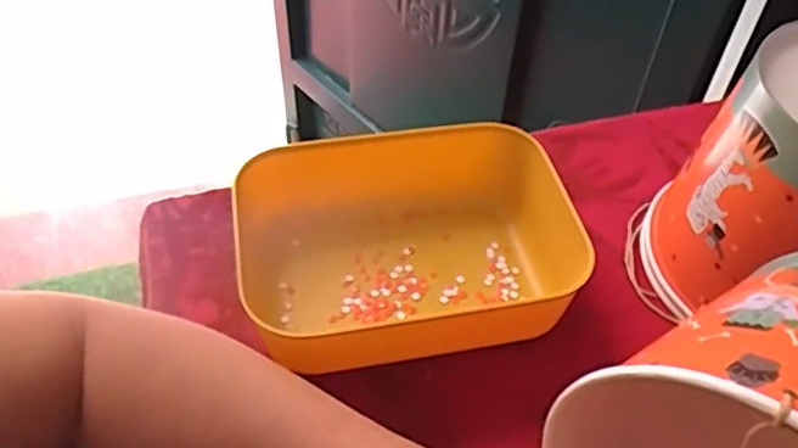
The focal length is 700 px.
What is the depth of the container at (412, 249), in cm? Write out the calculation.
Edge pixels: (236, 281), (585, 226)
Actual span ≈ 20.9 cm
Span in the image = √((585 - 236)² + (281 - 226)²) = 353 px
Distance = focal length · actual span / span in the image = 700 · 20.9 / 353 = 41.4 cm
